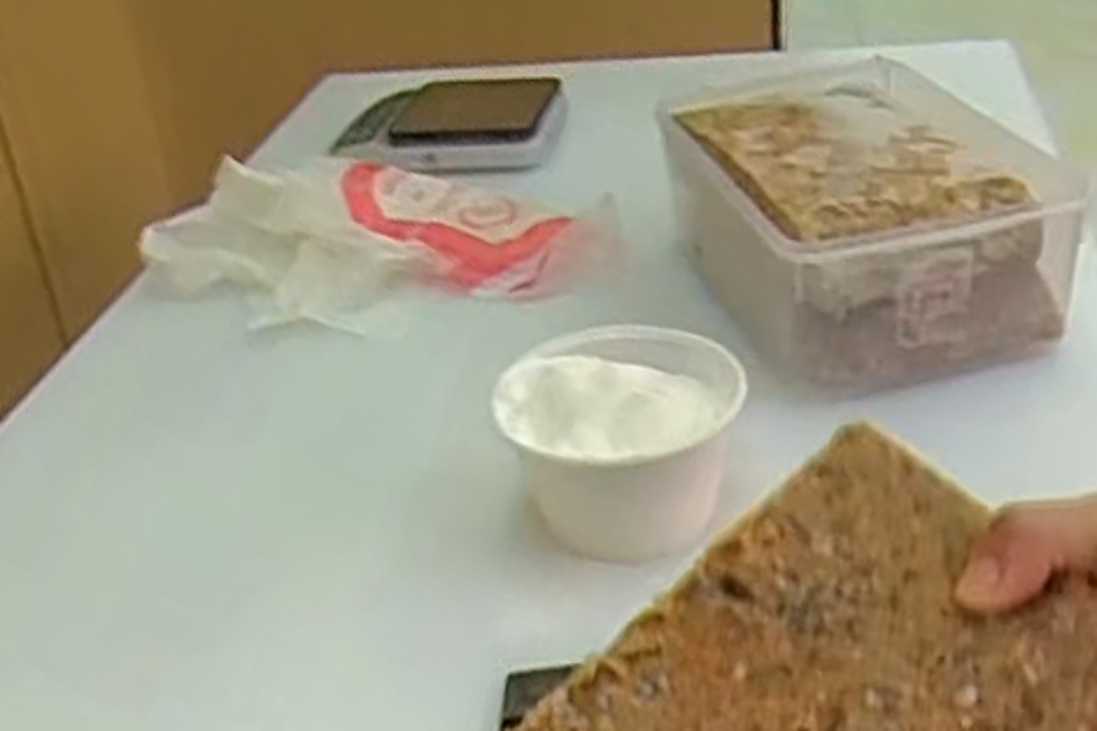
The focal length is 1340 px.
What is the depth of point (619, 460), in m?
0.741
